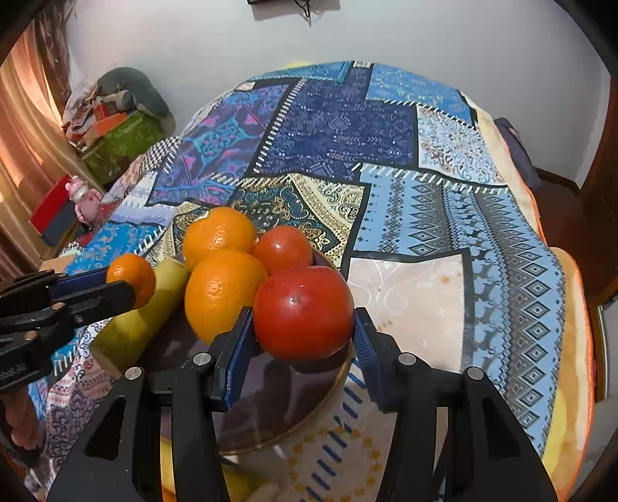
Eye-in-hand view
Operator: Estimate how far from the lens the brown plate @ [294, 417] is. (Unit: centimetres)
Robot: 11.0 centimetres
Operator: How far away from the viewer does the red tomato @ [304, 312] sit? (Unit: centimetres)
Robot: 9.4 centimetres
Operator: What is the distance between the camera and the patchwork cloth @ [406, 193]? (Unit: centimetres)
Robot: 23.3 centimetres
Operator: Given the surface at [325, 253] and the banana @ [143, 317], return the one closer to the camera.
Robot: The banana @ [143, 317]
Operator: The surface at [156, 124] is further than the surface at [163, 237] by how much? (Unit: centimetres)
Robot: 92.0 centimetres
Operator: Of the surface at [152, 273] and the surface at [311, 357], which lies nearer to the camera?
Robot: The surface at [311, 357]
